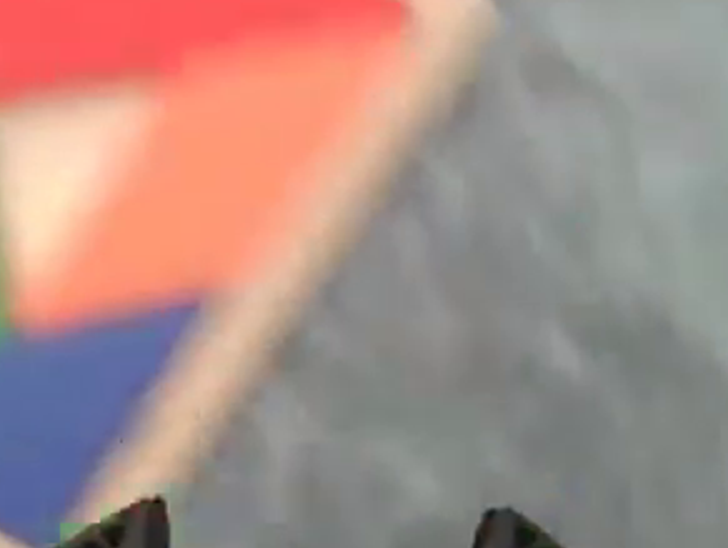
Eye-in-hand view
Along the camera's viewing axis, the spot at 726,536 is twenty-three centimetres out.
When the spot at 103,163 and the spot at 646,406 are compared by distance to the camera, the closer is the spot at 103,163.
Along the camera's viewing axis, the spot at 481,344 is twenty centimetres out.
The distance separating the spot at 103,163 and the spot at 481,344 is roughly seven centimetres.
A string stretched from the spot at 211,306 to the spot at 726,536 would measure eleven centimetres.
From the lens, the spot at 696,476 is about twenty-two centimetres away.
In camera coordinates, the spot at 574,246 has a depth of twenty-one centimetres.
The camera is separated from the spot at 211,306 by nineteen centimetres.
